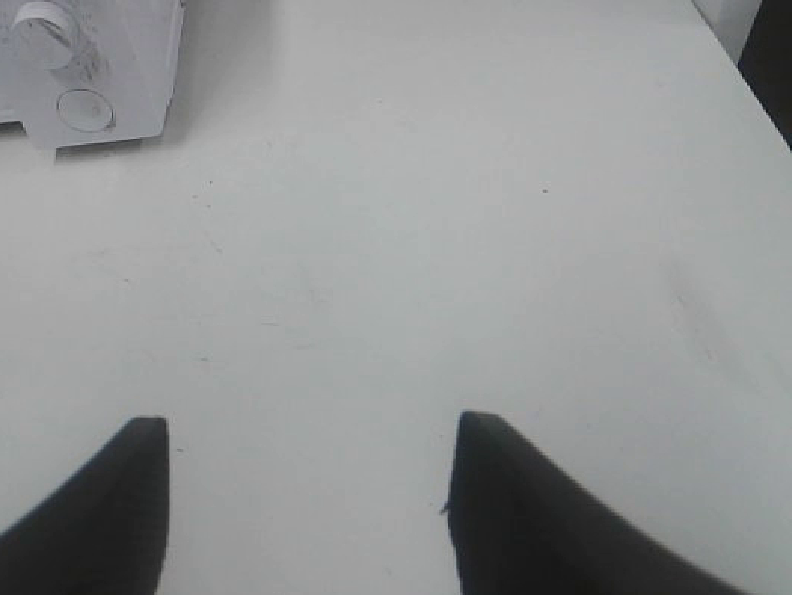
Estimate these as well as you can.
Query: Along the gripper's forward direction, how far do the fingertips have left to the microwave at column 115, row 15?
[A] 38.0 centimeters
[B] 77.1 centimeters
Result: [A] 38.0 centimeters
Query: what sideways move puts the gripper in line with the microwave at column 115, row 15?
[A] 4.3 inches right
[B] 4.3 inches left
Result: [B] 4.3 inches left
